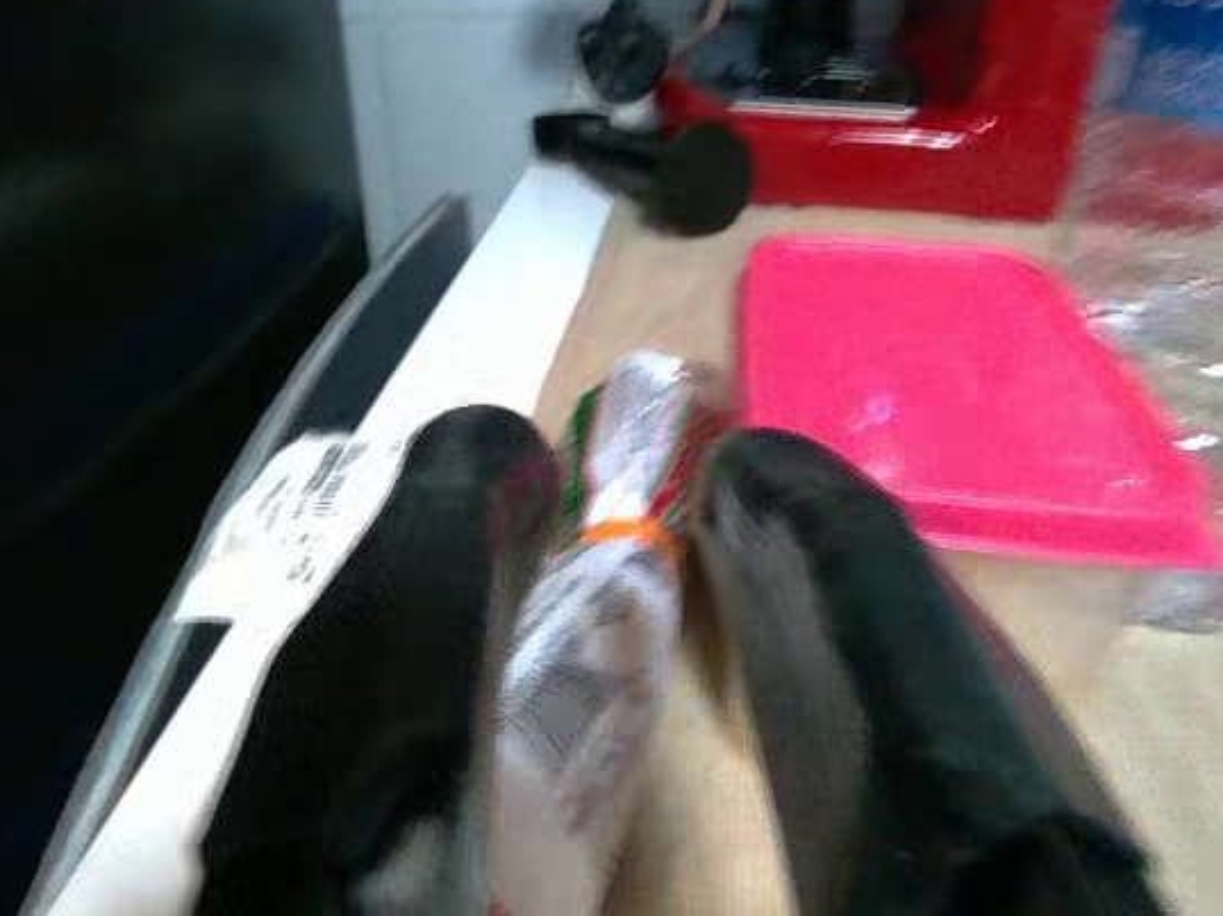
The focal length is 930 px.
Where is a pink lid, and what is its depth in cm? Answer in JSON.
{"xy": [946, 364], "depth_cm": 16.7}
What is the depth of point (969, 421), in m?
0.15
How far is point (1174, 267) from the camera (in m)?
0.16
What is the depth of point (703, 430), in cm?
20.2
